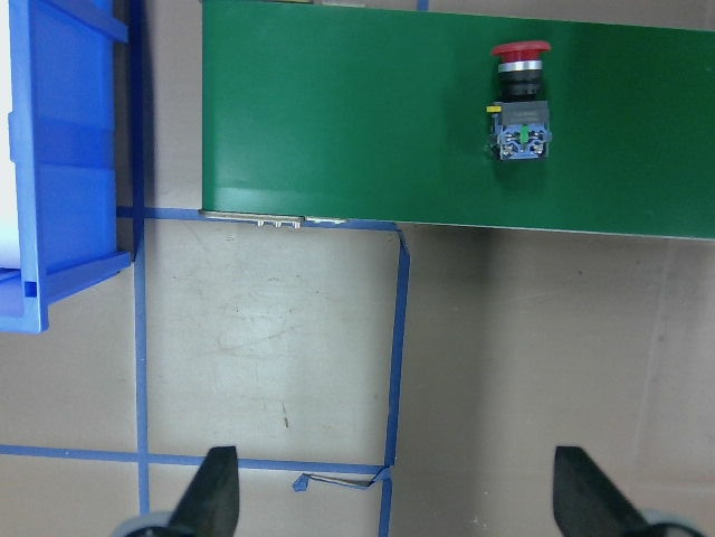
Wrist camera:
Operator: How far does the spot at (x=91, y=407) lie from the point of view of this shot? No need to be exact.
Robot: Approx. 50 cm
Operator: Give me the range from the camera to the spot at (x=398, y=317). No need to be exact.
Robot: Approx. 48 cm
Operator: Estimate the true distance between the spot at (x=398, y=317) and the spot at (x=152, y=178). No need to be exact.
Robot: Approx. 25 cm
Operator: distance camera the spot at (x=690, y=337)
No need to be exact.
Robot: Approx. 48 cm
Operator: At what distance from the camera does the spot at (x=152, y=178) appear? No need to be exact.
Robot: Approx. 46 cm
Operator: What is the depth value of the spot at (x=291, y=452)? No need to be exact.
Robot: Approx. 50 cm
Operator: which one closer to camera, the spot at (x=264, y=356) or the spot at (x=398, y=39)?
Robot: The spot at (x=398, y=39)
